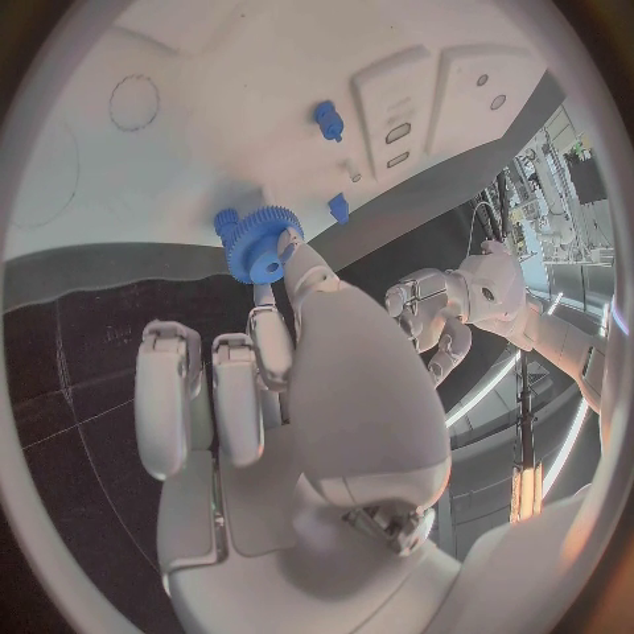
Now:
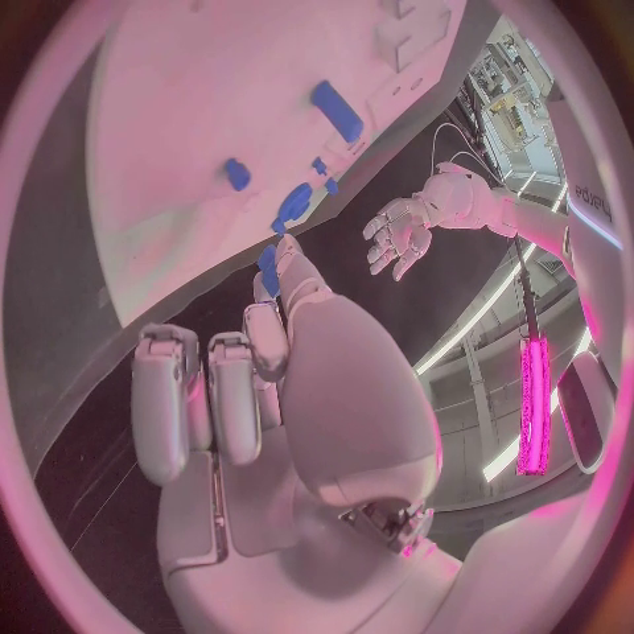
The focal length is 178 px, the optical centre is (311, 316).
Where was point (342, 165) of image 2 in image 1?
[364, 184]
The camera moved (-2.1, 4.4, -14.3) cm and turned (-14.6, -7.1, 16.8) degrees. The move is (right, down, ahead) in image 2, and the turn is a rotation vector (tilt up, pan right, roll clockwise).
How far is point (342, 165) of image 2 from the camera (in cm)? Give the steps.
Match in image 1: (364, 184)
Lens distortion: too large to triangulate
Depth by eye ≈ 27.7 cm
